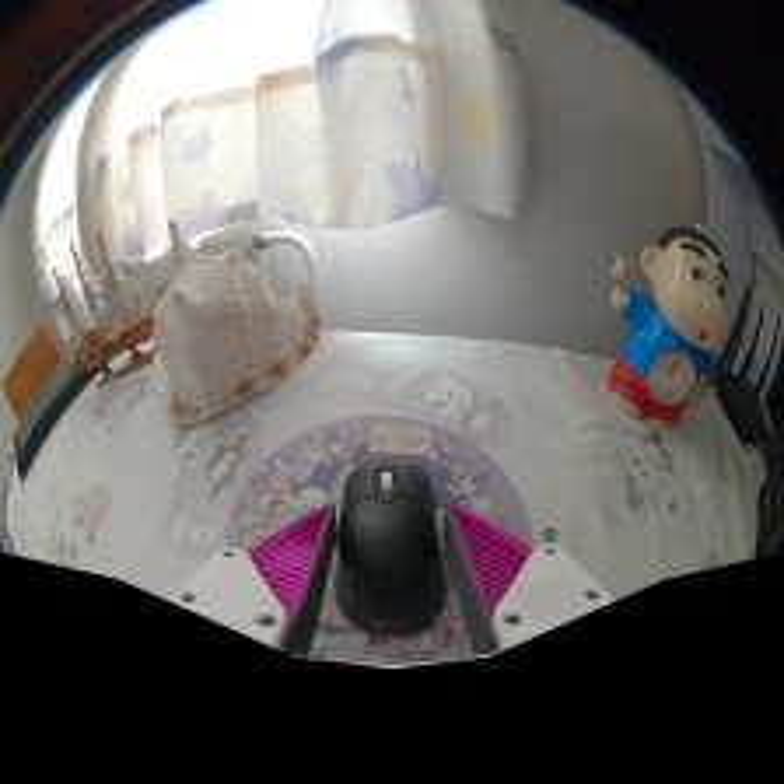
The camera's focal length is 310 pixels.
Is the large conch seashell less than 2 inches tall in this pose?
no

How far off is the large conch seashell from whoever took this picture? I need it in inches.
roughly 9.7 inches

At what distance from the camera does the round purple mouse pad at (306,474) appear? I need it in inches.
roughly 9.1 inches

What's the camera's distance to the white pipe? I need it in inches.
roughly 19.2 inches

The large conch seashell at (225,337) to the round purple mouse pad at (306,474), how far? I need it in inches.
roughly 5.6 inches

